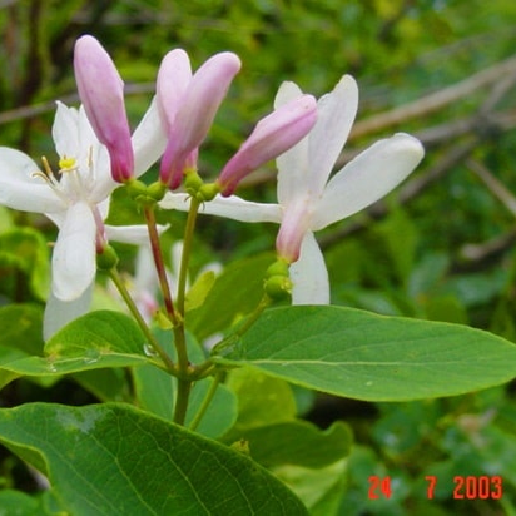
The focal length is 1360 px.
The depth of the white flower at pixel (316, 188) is 16 cm.
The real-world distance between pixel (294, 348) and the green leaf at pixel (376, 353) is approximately 1 cm.
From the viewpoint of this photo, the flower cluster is 15 cm away.
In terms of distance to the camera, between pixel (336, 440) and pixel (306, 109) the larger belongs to pixel (336, 440).
